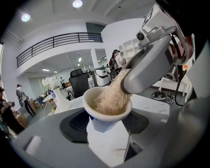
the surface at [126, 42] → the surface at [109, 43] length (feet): 4.0
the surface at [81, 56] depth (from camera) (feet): 11.5
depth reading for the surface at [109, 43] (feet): 7.9
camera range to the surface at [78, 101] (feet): 1.5
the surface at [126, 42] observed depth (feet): 5.1
